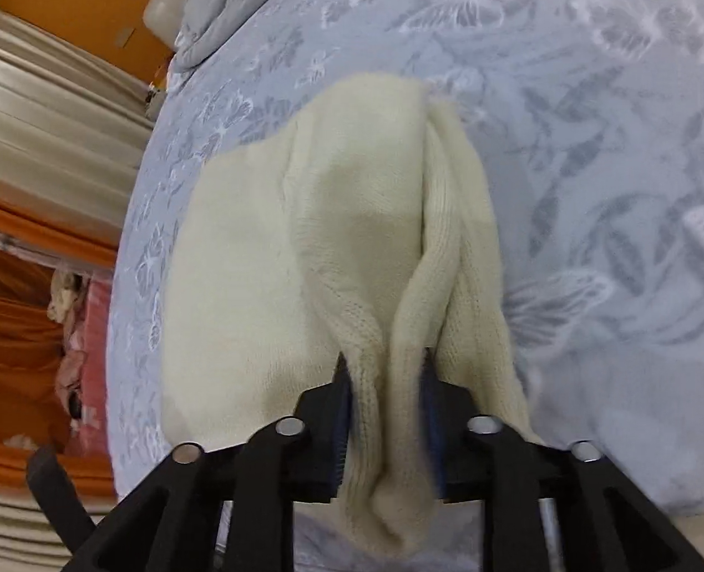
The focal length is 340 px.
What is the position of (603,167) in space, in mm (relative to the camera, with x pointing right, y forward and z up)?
(141, 146, 67)

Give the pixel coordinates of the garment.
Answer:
(284, 247)

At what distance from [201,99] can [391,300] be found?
0.800 m

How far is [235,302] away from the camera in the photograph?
0.189 meters

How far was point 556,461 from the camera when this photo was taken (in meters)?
0.066

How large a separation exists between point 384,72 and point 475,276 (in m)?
0.249

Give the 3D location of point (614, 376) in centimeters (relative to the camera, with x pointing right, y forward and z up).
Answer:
(12.2, 12.3, -4.5)

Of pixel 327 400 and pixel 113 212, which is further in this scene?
pixel 113 212

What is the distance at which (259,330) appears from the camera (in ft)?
0.561

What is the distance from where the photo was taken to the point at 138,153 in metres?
1.571

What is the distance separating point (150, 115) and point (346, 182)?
2196 millimetres

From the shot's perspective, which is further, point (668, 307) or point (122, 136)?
point (122, 136)

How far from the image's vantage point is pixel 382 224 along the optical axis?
141 millimetres

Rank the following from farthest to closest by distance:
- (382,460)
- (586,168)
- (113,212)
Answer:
(113,212)
(586,168)
(382,460)

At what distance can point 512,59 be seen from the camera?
0.648 feet

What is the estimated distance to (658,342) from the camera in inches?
4.38

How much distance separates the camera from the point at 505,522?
48mm

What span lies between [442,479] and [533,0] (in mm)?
355
